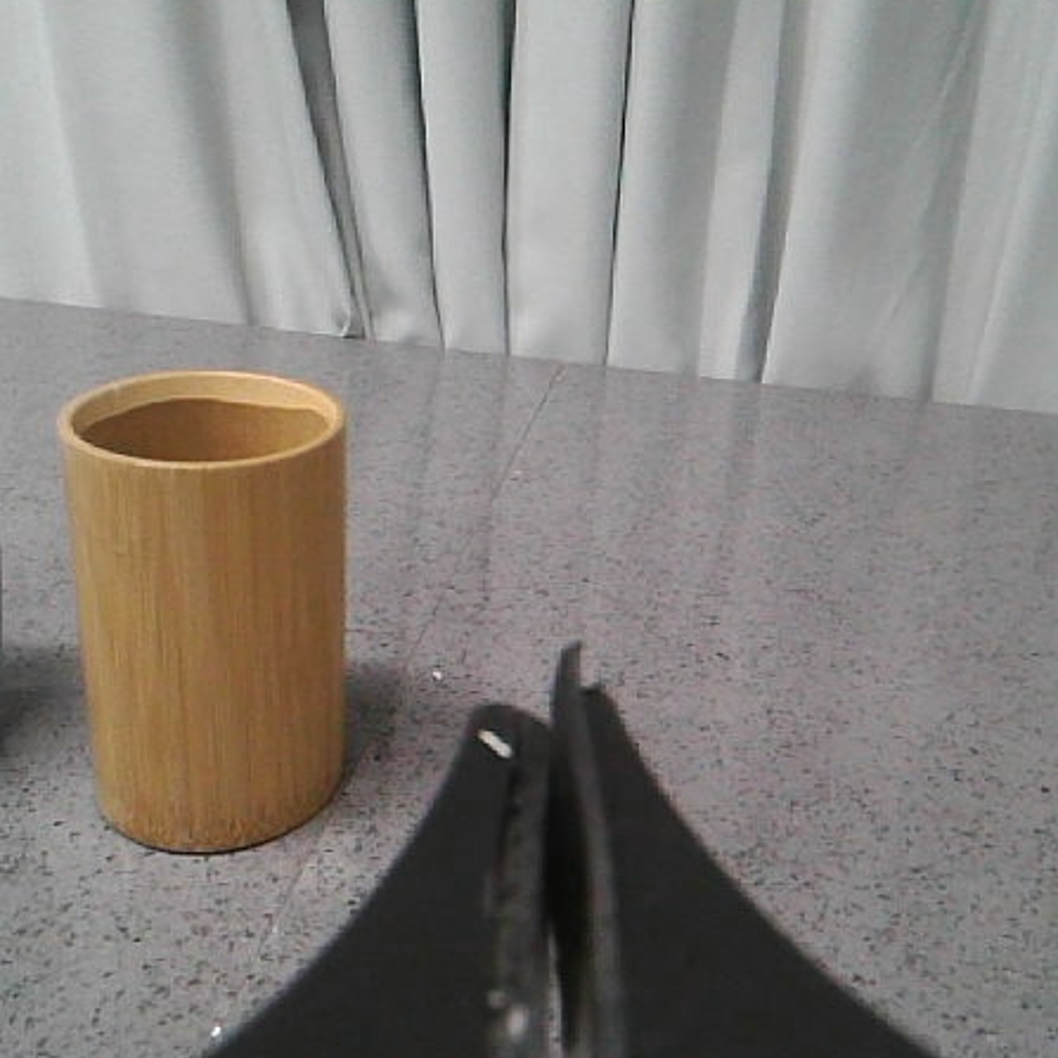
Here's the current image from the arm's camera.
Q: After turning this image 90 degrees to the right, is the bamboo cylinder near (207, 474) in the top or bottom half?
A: top
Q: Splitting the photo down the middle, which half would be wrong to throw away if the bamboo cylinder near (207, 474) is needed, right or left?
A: left
